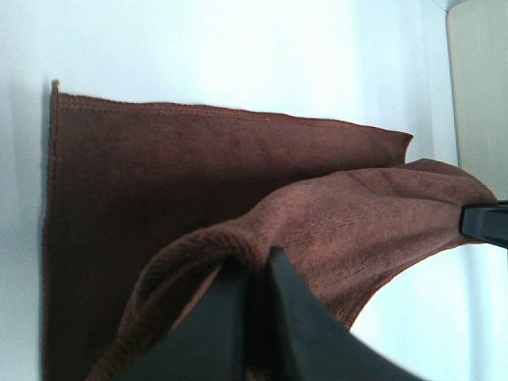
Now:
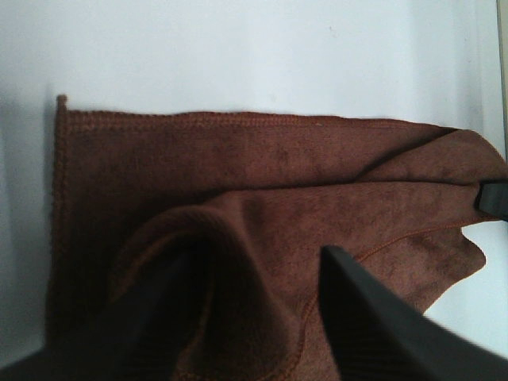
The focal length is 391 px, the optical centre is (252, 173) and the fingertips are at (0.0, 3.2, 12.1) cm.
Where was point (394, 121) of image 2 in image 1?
[340, 122]
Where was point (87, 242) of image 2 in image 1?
[73, 192]
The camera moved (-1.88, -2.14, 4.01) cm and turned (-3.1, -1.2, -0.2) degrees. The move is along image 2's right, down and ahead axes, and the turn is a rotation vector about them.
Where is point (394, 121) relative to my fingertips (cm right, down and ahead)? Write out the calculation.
Same point in image 1: (340, 122)
Lens distortion: small
Without the rotation = (340, 122) rotated by (3.1, 1.2, 0.2) degrees = (350, 100)
Shift in x = 350 − 394 = -44 px
Pixels from centre = 350 − 252 = 98 px
Depth = (focal length × move right − pixels from centre × move ahead) ÷ shift = (391 × (-1.88) − 98 × 4.01) ÷ (-44) = (-735.08 − 392.98) ÷ (-44) = -1128.06 ÷ (-44) = 25.6 cm
Right of the camera = (x − centre x) × depth ÷ focal length = (394 − 252) × 25.6 ÷ 391 = 9.3 cm
Down from the camera = (y − centre y) × depth ÷ focal length = (121 − 173) × 25.6 ÷ 391 = -3.4 cm
From the fingertips = (right, down, depth) − fingertips = (9.3, -3.4, 25.6) − (0.0, 3.2, 12.1) = (9.3, -6.6, 13.5) cm
Would closing now pinch that exact spot? no
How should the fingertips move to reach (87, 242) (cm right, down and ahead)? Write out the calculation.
Same point in image 1: (73, 192)
Lens distortion: small
Without the rotation = (73, 192) rotated by (3.1, 1.2, 0.2) degrees = (83, 170)
Shift in y = 170 − 242 = -72 px
Pixels from centre = 170 − 173 = -3 px
Depth = (focal length × move down − pixels from centre × move ahead) ÷ shift = (391 × (-2.14) − (-3) × 4.01) ÷ (-72) = (-836.74 − (-12.03)) ÷ (-72) = -824.71 ÷ (-72) = 11.5 cm
Right of the camera = (x − centre x) × depth ÷ focal length = (87 − 252) × 11.5 ÷ 391 = -4.9 cm
Down from the camera = (y − centre y) × depth ÷ focal length = (242 − 173) × 11.5 ÷ 391 = 2.0 cm
From the fingertips = (right, down, depth) − fingertips = (-4.9, 2.0, 11.5) − (0.0, 3.2, 12.1) = (-4.9, -1.2, -0.6) cm
Would closing now pinch that exact spot? maybe
